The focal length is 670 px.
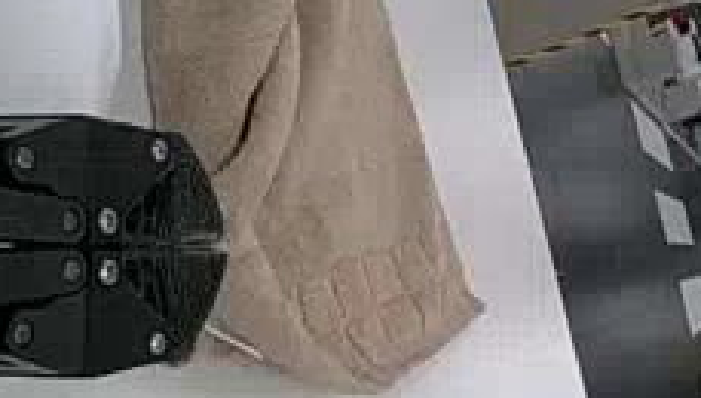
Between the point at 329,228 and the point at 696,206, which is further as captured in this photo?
the point at 696,206

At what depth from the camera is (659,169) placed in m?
6.851

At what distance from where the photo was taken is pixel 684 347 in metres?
5.441

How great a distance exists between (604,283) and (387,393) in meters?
3.890

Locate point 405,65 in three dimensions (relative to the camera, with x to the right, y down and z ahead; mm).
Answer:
(42, -99, 501)

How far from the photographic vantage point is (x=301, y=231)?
13.92 inches

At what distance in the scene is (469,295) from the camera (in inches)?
18.60

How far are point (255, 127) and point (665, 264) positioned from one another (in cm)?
619.3

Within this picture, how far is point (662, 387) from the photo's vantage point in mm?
4418

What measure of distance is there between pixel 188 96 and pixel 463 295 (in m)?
0.239

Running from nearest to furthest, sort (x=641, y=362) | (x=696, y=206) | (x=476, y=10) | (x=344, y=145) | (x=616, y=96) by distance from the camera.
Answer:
(x=344, y=145)
(x=476, y=10)
(x=641, y=362)
(x=616, y=96)
(x=696, y=206)

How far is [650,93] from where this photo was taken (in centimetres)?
708.6

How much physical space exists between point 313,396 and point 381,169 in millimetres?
153

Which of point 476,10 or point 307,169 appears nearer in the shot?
point 307,169

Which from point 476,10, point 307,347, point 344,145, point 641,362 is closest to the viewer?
point 307,347

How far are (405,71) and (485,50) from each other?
175mm

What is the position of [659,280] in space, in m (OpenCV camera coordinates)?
(2.610, 0.680, 5.286)

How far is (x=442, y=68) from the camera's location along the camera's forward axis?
21.71 inches

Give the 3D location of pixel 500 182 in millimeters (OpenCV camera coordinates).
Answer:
(134, -15, 582)

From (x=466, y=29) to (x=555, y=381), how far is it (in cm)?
33.2

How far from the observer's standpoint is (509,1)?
247.1 cm

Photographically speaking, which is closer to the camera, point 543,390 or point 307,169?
point 307,169

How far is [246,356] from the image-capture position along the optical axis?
0.306m
